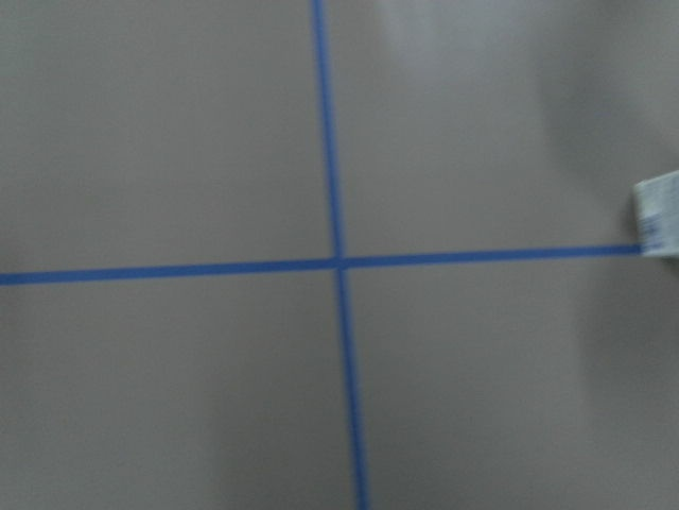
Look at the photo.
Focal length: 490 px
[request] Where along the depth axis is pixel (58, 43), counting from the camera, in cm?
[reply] 43.2 cm
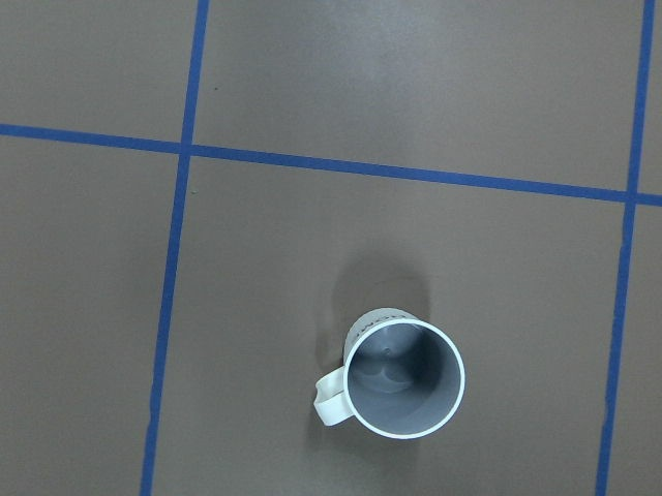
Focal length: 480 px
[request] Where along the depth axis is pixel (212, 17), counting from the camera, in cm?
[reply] 42.8 cm
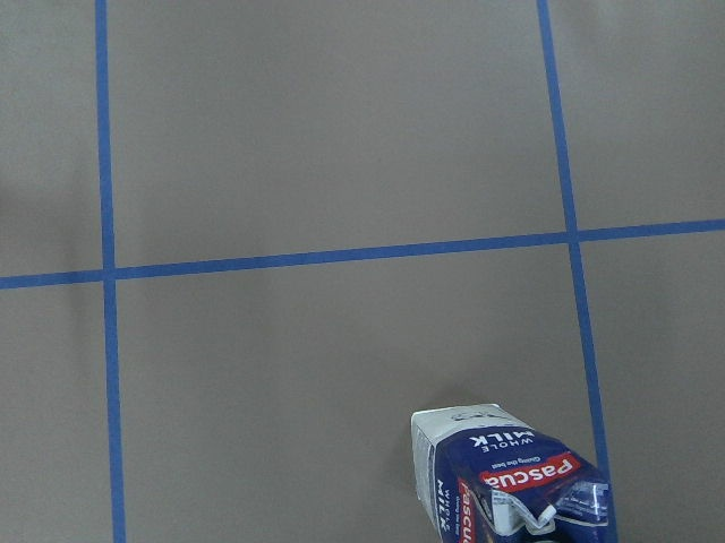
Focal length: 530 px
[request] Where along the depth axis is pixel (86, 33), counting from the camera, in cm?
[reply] 46.8 cm
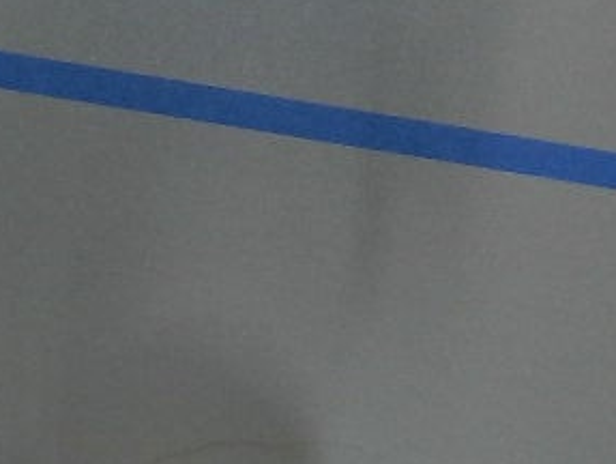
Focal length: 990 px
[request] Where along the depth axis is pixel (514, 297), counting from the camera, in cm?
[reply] 29.3 cm
